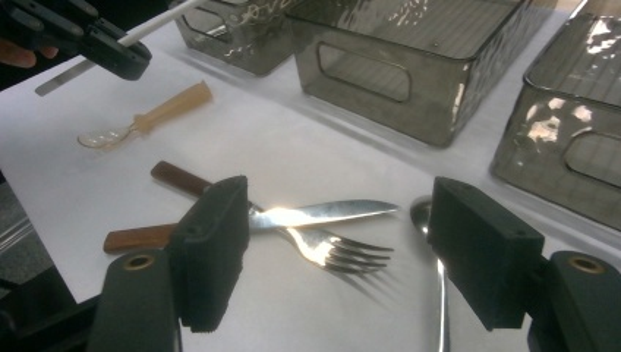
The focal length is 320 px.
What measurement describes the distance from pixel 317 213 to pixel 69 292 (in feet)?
0.573

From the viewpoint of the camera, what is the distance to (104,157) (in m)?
0.293

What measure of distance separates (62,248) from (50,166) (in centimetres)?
10.6

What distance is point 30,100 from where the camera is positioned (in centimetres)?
37.6

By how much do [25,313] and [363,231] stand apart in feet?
1.034

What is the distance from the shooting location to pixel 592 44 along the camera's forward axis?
0.968 ft

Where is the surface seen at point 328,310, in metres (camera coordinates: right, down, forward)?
(0.011, 0.076, 0.181)

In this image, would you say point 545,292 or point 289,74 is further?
point 289,74

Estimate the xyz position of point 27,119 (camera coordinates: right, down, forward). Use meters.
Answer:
(-0.315, -0.063, 0.352)

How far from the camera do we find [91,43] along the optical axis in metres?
0.224

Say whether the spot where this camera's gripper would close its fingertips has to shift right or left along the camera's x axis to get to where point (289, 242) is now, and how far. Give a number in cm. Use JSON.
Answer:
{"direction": "left", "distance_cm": 2.3}

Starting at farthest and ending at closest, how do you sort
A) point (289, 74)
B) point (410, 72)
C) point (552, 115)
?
point (289, 74) → point (410, 72) → point (552, 115)

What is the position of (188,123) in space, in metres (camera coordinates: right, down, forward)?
(-0.118, -0.050, 0.307)

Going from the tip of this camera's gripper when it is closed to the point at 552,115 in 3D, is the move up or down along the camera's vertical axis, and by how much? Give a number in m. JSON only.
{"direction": "up", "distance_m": 0.039}

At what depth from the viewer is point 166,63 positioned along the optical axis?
1.273 ft

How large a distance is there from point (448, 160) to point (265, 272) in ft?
0.503

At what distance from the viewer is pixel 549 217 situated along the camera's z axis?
7.73 inches

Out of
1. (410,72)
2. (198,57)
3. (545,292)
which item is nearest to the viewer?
(545,292)

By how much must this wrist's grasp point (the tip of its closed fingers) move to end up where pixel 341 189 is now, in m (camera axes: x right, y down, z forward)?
(0.014, 0.004, 0.120)

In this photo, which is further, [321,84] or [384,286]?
[321,84]

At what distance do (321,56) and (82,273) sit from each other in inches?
9.34

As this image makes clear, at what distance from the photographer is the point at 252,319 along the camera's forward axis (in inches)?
7.22

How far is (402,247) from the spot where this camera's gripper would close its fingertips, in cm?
10.6

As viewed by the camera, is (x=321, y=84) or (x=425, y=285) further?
(x=321, y=84)

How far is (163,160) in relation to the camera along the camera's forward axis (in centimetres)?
26.4

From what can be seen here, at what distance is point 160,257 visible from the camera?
0.067 metres

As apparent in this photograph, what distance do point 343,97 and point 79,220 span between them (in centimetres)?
23.6
